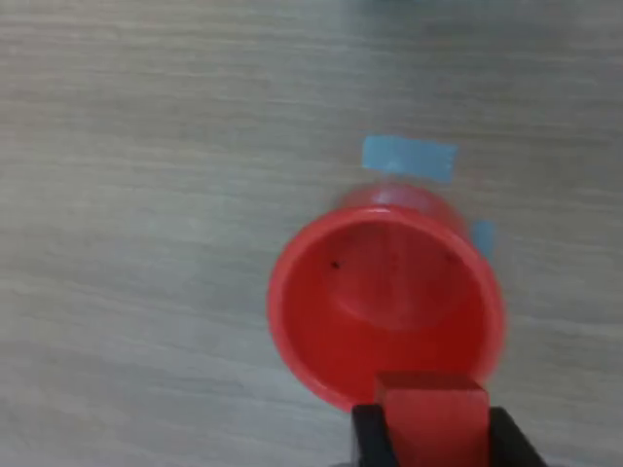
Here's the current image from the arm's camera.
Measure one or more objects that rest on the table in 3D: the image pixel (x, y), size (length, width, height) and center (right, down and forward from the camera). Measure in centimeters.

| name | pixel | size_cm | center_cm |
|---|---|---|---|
| red cup | [391, 278] | [9.1, 8.6, 7.6] | [3.5, 2.0, 27.2] |

